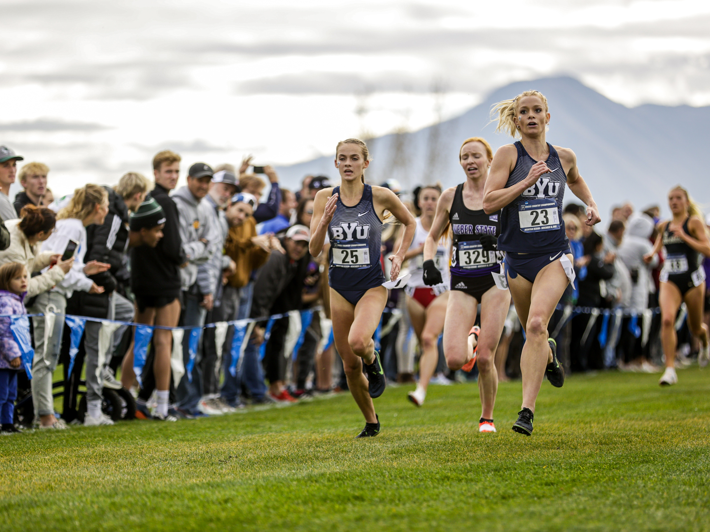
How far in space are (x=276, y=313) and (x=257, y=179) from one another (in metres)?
2.08

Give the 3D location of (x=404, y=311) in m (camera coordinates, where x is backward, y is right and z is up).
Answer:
(-28.75, 0.82, -0.76)

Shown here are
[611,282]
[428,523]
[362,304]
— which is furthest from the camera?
[611,282]

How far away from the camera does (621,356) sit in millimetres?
36719

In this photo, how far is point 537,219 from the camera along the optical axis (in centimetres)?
1351

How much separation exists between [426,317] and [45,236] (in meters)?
6.93

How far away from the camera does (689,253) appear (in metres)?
24.0

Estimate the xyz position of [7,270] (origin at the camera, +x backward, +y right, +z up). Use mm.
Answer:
(-16269, -3270, -46)

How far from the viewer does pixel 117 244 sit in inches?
742

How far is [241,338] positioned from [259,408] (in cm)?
93

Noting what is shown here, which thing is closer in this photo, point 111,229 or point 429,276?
point 429,276

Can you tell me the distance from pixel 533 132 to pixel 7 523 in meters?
6.63

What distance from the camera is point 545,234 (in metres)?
13.5

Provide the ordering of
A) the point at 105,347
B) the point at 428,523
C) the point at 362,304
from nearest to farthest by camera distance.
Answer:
the point at 428,523, the point at 362,304, the point at 105,347

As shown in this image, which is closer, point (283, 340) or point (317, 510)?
point (317, 510)

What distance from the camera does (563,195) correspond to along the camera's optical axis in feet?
44.8

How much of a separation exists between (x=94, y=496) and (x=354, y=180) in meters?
5.75

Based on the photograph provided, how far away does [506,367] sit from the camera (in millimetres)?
31953

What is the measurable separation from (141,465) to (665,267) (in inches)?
544

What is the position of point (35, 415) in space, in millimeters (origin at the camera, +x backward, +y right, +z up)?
(-16830, -3108, -1457)

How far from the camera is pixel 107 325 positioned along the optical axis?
17.8 metres

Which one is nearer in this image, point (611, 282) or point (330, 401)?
point (330, 401)

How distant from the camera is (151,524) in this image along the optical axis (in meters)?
8.05
